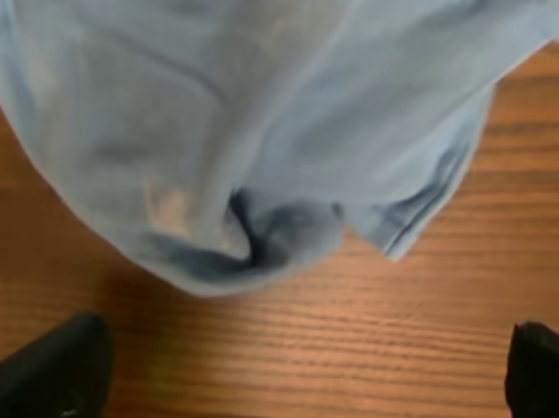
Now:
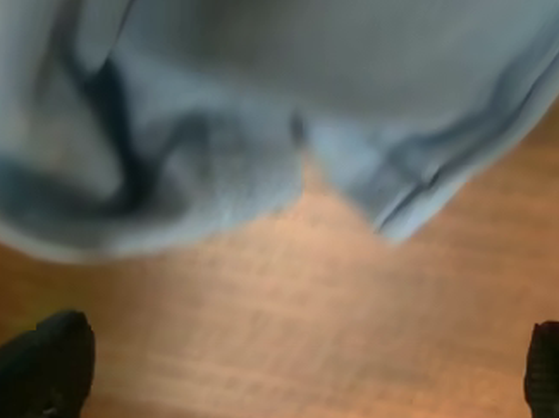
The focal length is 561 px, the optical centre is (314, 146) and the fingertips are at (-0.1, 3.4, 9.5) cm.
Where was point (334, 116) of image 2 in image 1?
[355, 199]
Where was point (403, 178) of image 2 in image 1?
[395, 226]
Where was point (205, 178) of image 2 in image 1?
[294, 241]
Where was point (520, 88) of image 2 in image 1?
[446, 172]
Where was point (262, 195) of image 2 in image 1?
[324, 247]
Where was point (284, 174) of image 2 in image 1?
[333, 234]
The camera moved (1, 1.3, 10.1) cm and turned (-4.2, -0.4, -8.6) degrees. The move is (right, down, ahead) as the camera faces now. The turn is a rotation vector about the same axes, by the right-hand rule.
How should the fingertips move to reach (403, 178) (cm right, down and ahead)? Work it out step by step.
Same point in image 1: (395, 226)
Lens distortion: small, but the point shifts too little to triangulate reliably
Depth: about 11.0 cm
Right of the camera = (x - centre x) * depth / focal length = (403 - 314) * 11.0 / 561 = 1.7 cm
Down from the camera = (y - centre y) * depth / focal length = (178 - 146) * 11.0 / 561 = 0.6 cm
From the fingertips = (right, down, depth) - fingertips = (1.7, 0.6, 11.0) - (-0.1, 3.4, 9.5) = (1.8, -2.8, 1.5) cm
Would closing now pinch that exact spot? no
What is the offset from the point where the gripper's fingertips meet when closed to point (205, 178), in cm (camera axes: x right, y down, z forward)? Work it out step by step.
Same point in image 1: (294, 241)
Lens distortion: small
Corrected for the turn = (294, 241) rotated by (4.2, 0.4, 8.6) degrees = (287, 196)
Disparity in x = 287 - 205 = 82 px
Pixels from centre = 287 - 314 = -27 px
Depth = (focal length * move right - pixels from centre * move ahead) / disparity = (561 * 1 - (-27) * 10.1) / 82 = (561 - (-272.7)) / 82 = 833.7 / 82 = 10.2 cm
Right of the camera = (x - centre x) * depth / focal length = (205 - 314) * 10.2 / 561 = -2.0 cm
Down from the camera = (y - centre y) * depth / focal length = (178 - 146) * 10.2 / 561 = 0.6 cm
From the fingertips = (right, down, depth) - fingertips = (-2.0, 0.6, 10.2) - (-0.1, 3.4, 9.5) = (-1.9, -2.8, 0.7) cm
Would closing now pinch that exact spot? no
